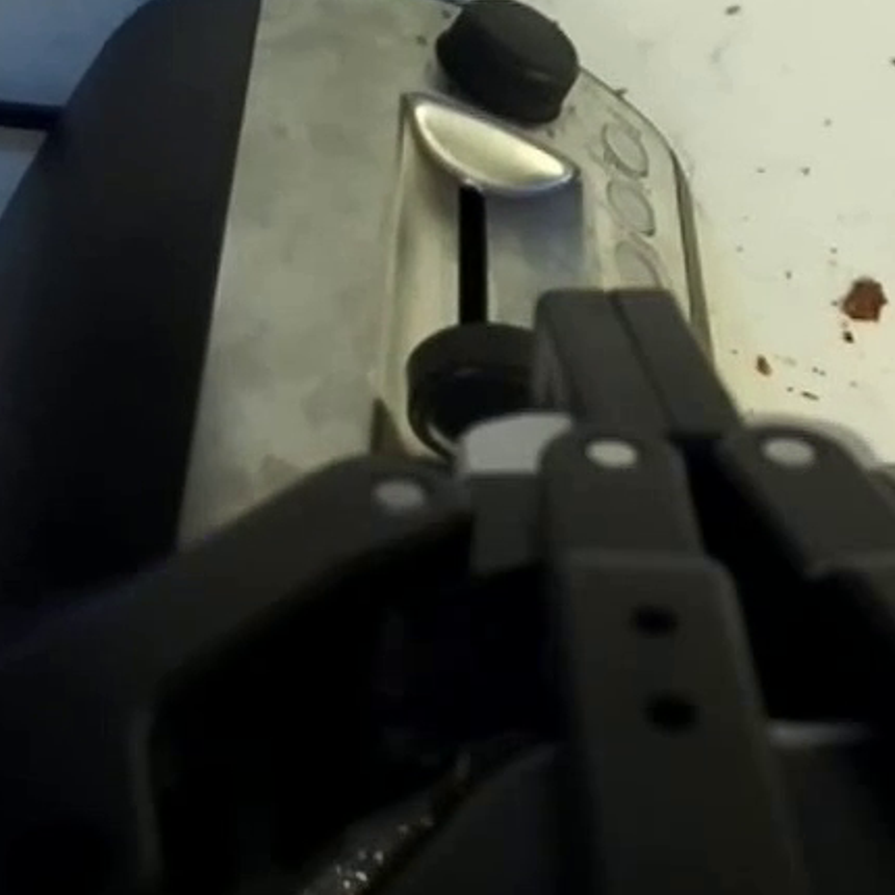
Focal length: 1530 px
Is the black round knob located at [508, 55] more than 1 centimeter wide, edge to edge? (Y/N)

Y.

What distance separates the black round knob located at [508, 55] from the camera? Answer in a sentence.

The black round knob located at [508, 55] sits 30.2 centimeters from the camera.

